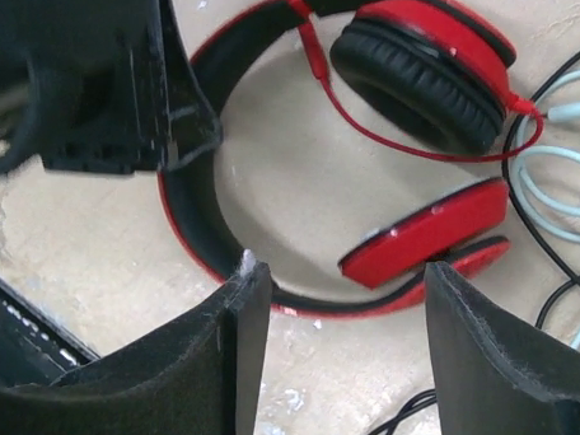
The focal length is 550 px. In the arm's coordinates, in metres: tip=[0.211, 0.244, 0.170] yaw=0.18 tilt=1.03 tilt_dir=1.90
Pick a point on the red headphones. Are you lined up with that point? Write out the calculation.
Red headphones: at (422, 57)
Going straight down, the gripper lands at: (407, 274)
Gap right in the picture: about 0.013 m
Gap up in the picture: about 0.091 m
Picture right, in the arm's axes = (cos(yaw), sin(yaw)) = (cos(0.18), sin(0.18)) = (0.984, 0.179)
Picture up, in the arm's axes = (-sin(yaw), cos(yaw)) = (-0.179, 0.984)
Move = gap right * picture right + gap up * picture up = 0.013 * (0.984, 0.179) + 0.091 * (-0.179, 0.984) = (-0.003, 0.092) m
Goal = tip + move = (0.211, 0.244) + (-0.003, 0.092) = (0.208, 0.336) m
Length of the move = sqrt((-0.003)^2 + 0.092^2) = 0.092 m
Lined up (within 0.02 m)? 0.092 >= 0.02, so no
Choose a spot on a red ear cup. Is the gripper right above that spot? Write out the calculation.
Red ear cup: at (467, 213)
Going straight down, the gripper lands at: (407, 274)
Gap right in the picture: about 0.027 m
Gap up in the picture: about 0.028 m
Picture right, in the arm's axes = (cos(yaw), sin(yaw)) = (cos(0.18), sin(0.18)) = (0.984, 0.179)
Picture up, in the arm's axes = (-sin(yaw), cos(yaw)) = (-0.179, 0.984)
Move = gap right * picture right + gap up * picture up = 0.027 * (0.984, 0.179) + 0.028 * (-0.179, 0.984) = (0.022, 0.032) m
Goal = tip + move = (0.211, 0.244) + (0.022, 0.032) = (0.233, 0.276) m
Length of the move = sqrt(0.022^2 + 0.032^2) = 0.039 m
Lined up (within 0.02 m)? 0.039 >= 0.02, so no
